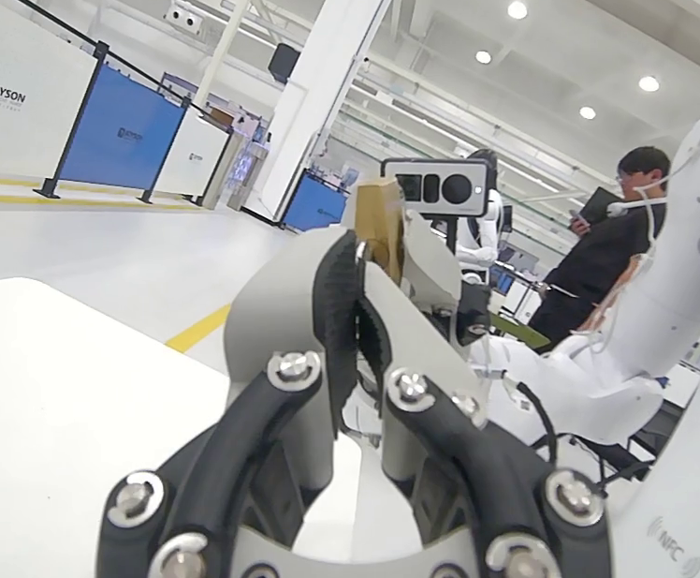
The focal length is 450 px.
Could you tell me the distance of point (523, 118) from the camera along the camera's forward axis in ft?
25.563

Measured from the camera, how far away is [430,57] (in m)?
7.699

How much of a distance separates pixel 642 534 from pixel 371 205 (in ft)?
0.797

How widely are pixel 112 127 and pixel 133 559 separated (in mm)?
4171

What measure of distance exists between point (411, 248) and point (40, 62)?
3.405 m

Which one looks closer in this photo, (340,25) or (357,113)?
(340,25)

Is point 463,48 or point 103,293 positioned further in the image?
point 463,48

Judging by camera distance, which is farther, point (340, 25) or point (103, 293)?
point (340, 25)

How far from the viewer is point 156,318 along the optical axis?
7.654ft

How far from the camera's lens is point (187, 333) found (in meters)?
2.344

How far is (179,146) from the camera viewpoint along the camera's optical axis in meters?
4.600

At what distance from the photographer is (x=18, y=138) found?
278.5 centimetres

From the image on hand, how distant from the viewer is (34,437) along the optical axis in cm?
43.9

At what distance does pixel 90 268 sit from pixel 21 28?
1.394 meters

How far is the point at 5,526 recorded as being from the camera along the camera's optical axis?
0.343m

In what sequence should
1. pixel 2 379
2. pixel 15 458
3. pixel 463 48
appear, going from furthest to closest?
pixel 463 48 > pixel 2 379 > pixel 15 458

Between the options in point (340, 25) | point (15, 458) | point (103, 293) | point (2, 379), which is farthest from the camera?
point (340, 25)

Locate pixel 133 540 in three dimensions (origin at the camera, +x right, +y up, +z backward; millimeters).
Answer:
(-33, -39, -70)

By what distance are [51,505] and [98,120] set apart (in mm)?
3710

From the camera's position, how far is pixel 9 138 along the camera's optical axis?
8.924 ft

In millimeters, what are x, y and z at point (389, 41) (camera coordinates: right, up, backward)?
(702, 4395, -7718)

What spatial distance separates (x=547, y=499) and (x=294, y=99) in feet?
21.591

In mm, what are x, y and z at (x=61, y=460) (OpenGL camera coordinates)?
(-274, -162, -430)
